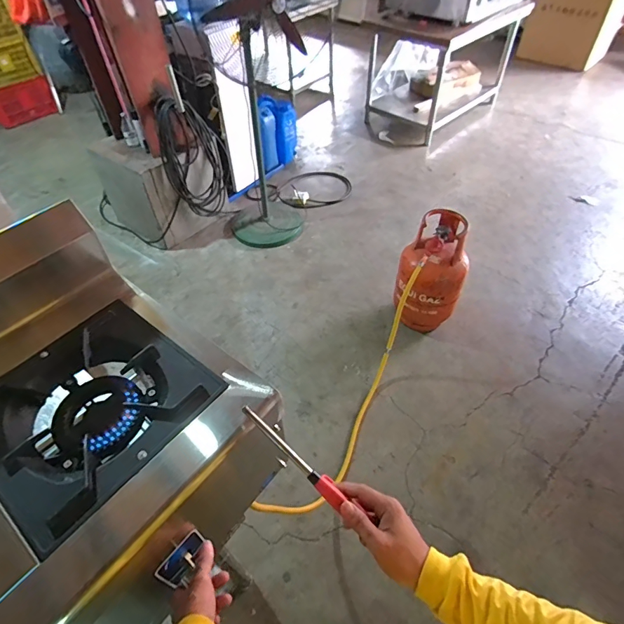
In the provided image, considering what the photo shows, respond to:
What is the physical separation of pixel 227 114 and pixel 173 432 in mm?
2178

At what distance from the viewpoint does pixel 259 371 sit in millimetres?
1847

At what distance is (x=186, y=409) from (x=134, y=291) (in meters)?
0.27

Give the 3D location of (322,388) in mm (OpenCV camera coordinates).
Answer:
(47, 331, 1741)

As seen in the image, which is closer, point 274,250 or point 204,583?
point 204,583

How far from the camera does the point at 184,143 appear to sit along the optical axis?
2133 millimetres

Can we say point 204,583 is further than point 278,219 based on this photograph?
No

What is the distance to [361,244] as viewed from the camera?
91.54 inches

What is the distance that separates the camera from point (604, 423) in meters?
1.58

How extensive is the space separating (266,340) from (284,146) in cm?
151.3

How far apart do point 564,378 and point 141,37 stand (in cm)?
236.3

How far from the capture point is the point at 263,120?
2601 millimetres

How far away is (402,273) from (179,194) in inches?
50.86

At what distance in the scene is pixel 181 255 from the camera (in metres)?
2.31

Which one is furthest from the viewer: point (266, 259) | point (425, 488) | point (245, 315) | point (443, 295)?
point (266, 259)

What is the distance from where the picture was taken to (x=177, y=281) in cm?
218.4

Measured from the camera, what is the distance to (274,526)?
1392 millimetres

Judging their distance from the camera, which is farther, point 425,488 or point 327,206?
point 327,206

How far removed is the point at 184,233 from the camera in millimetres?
2346

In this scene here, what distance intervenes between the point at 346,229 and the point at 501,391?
4.097 ft

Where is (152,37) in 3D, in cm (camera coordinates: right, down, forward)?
(-70.1, -120.6, 177.6)

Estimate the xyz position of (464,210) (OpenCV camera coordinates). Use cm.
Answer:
(92.6, -61.5, 245.4)

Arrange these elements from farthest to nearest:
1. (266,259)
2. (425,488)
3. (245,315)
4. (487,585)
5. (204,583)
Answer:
(266,259) → (245,315) → (425,488) → (204,583) → (487,585)
